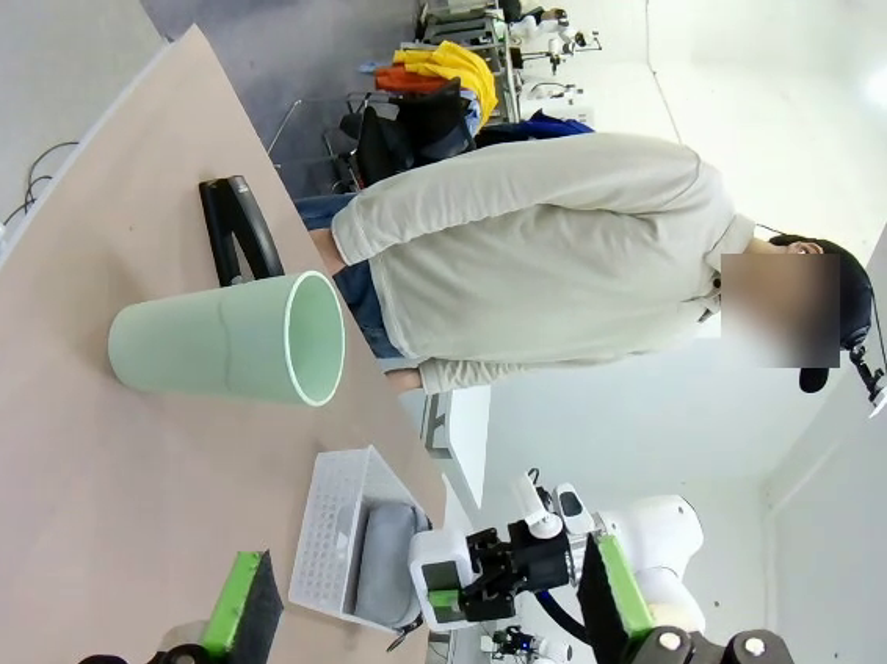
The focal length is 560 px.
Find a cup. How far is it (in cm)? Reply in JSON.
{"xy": [234, 337], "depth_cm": 33.3}
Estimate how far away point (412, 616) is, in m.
0.791
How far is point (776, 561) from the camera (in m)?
3.216
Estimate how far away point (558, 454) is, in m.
3.961
